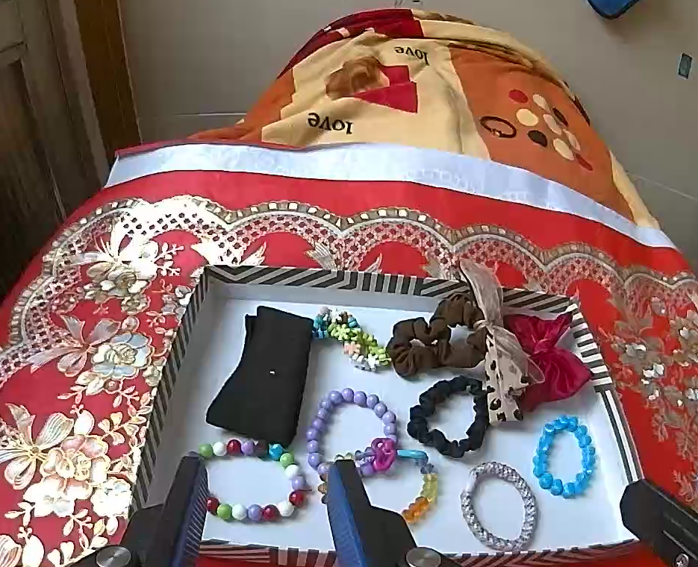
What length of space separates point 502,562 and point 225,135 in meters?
0.501

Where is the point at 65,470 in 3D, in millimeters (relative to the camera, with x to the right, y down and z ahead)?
(-191, 123, 249)

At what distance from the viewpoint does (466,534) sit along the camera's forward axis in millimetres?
252

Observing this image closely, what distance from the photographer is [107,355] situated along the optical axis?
0.333 meters

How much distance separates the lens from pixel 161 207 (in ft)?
1.486

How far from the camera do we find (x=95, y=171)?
0.726 metres

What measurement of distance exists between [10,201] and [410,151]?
53.2cm

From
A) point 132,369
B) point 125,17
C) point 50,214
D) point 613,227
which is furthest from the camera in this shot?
point 125,17

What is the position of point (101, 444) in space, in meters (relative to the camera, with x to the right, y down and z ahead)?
(-0.170, 0.108, 0.271)

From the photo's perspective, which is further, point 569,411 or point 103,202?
point 103,202

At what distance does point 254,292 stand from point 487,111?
430mm

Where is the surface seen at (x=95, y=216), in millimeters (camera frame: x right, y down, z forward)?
(-276, -84, 455)

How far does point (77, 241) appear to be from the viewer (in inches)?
17.15

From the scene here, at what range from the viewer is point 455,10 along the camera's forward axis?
660 millimetres

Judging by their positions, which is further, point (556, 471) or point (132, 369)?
point (132, 369)

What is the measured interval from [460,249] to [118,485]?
0.367 metres

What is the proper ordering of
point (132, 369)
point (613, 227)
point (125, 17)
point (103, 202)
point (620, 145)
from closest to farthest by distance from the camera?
point (132, 369) < point (103, 202) < point (613, 227) < point (125, 17) < point (620, 145)

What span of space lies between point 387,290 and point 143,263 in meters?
0.236

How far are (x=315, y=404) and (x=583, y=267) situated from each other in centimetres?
34.1

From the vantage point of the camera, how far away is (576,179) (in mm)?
525

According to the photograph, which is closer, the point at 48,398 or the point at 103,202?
the point at 48,398

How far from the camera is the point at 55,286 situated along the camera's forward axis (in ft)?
1.281

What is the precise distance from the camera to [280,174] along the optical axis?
1.590ft
